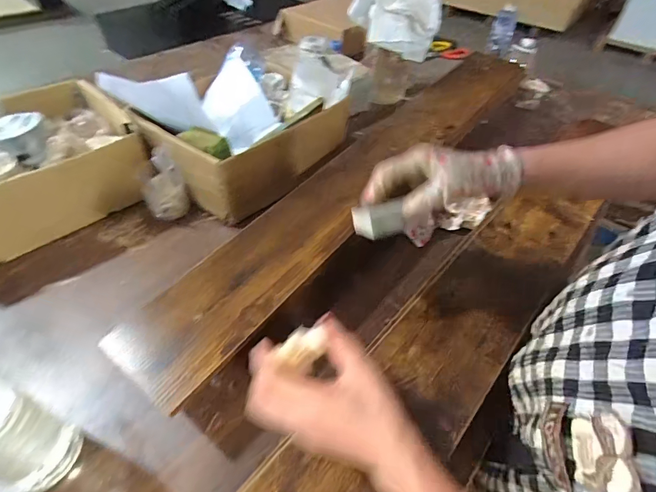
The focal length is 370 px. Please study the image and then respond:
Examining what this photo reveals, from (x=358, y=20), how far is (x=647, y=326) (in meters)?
0.859

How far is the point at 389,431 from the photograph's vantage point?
28.4 centimetres

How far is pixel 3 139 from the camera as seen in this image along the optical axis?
573 millimetres

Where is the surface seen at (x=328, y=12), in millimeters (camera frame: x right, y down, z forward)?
(1, -700, 1091)

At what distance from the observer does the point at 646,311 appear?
21.2 centimetres

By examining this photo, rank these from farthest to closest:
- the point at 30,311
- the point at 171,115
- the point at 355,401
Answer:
1. the point at 171,115
2. the point at 30,311
3. the point at 355,401

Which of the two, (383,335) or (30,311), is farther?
(30,311)

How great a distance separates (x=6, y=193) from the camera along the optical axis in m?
0.505

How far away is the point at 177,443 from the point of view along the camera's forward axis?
1.316 feet

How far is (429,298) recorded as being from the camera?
18.04 inches

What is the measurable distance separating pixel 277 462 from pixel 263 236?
10.54 inches

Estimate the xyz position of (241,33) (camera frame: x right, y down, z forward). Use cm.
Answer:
(-27.7, -68.3, 118.1)

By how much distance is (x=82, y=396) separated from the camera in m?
0.425

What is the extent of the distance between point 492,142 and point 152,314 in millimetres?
879

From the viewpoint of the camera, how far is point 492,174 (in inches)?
14.65

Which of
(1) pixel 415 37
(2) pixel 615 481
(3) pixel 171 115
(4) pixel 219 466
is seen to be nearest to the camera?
(2) pixel 615 481

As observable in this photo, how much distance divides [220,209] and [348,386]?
408mm

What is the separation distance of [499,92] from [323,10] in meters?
0.651

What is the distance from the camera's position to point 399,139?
2.090ft

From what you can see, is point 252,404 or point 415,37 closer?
point 252,404

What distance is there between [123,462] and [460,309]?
408mm

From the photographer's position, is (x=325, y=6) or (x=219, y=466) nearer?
(x=219, y=466)

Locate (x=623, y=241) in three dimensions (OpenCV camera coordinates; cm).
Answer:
(22.9, -0.4, 27.7)
